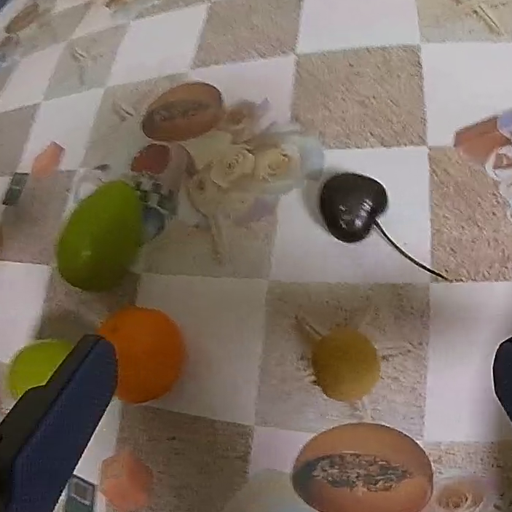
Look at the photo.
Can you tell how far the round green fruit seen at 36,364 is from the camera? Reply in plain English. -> Looking through the camera, the round green fruit seen at 36,364 is about 16.6 cm away.
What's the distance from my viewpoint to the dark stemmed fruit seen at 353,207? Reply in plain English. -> The estimated depth of the dark stemmed fruit seen at 353,207 from the camera is 17.2 cm.
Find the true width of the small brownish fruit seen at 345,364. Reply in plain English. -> In reality, the small brownish fruit seen at 345,364 is 2.5 cm wide.
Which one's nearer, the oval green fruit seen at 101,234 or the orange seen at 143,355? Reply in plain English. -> Of the oval green fruit seen at 101,234 and the orange seen at 143,355, the one in front from the camera's view is the orange.
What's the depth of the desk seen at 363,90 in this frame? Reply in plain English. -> The z-distance from the camera to the desk seen at 363,90 is 21.5 cm.
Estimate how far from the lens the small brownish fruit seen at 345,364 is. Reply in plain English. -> The range from the camera to the small brownish fruit seen at 345,364 is 14.7 cm.
